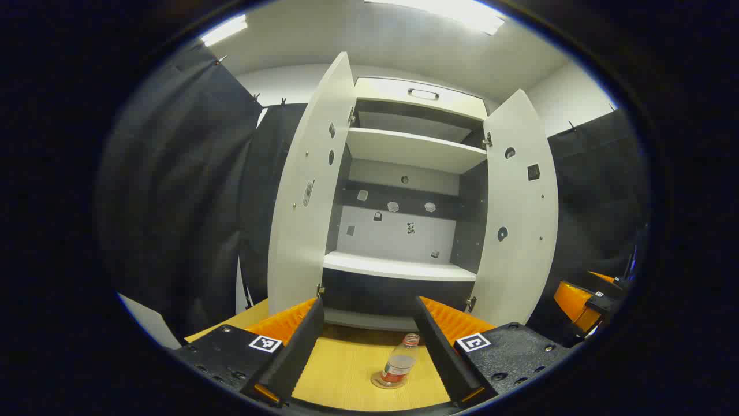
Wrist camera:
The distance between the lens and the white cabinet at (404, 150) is 64.6 cm.
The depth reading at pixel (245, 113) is 84.8 cm.
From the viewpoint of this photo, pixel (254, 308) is 52.8 cm away.
